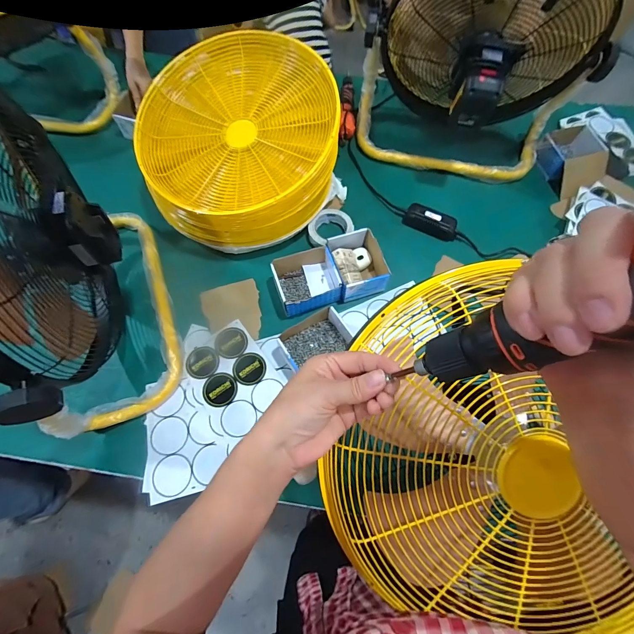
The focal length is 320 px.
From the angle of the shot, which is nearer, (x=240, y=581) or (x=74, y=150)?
(x=74, y=150)

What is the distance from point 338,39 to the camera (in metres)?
2.13

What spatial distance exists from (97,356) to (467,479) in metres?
0.62

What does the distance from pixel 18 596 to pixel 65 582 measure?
131mm

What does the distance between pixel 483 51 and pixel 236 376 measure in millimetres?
828

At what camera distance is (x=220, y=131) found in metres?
0.70

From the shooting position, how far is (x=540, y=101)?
0.76 meters

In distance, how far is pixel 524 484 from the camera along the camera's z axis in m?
0.32

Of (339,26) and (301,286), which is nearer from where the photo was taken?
(301,286)

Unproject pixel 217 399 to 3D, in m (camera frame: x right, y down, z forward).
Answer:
(-0.199, 0.166, 0.637)

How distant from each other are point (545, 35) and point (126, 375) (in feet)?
3.45

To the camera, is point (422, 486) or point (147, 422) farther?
point (147, 422)

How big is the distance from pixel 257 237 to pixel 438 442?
529mm

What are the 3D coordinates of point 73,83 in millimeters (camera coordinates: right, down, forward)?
(-720, -690, 941)

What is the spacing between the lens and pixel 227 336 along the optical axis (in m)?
0.68

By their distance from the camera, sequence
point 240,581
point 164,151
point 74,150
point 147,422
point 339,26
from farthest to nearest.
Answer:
point 339,26
point 240,581
point 74,150
point 164,151
point 147,422

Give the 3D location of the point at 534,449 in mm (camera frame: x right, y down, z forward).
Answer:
(213, 130, 311)

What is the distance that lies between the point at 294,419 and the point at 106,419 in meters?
0.51

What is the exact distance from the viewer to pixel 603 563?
13.25 inches

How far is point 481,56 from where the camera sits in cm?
64.5

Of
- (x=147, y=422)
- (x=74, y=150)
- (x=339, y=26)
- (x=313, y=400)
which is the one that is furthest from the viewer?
(x=339, y=26)

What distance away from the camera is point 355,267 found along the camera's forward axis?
0.72 meters

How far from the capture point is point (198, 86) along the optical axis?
2.360 feet
